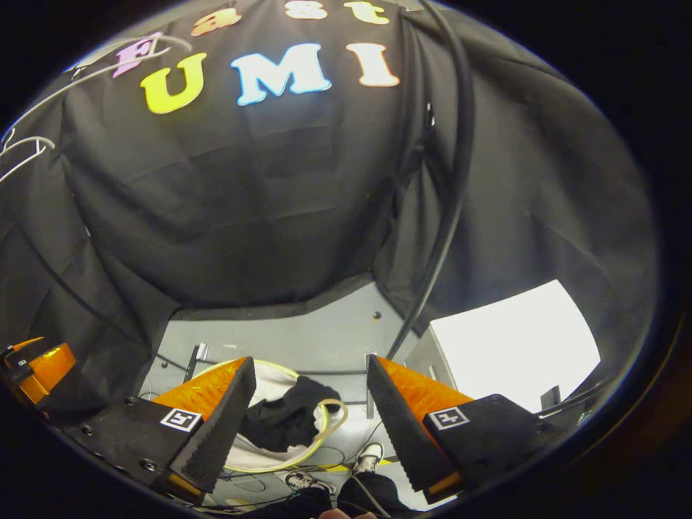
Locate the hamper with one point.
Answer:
(269,378)

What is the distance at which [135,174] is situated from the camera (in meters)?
0.563

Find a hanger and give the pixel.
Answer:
(17,162)

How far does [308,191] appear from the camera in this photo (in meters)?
0.853

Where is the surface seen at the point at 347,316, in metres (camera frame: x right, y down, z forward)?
(0.014, 0.320, 1.109)

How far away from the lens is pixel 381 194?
986 mm

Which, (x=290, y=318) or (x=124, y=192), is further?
(x=290, y=318)

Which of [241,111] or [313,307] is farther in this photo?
[313,307]

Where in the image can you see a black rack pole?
[453,180]

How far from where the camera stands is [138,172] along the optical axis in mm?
568

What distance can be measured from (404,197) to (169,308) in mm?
1326

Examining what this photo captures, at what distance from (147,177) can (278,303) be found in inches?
37.15

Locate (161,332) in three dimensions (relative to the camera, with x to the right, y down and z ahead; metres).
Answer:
(-1.030, 0.475, 0.930)

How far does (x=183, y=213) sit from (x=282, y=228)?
432 millimetres

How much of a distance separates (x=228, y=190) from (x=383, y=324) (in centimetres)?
96.0

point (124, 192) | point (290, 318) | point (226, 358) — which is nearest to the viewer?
point (124, 192)

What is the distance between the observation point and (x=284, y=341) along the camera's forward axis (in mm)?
997

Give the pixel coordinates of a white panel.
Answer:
[511,346]

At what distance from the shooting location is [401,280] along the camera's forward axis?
1127 mm

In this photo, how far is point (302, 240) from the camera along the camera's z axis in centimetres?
97.1

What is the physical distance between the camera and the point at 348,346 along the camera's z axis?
98.5 centimetres
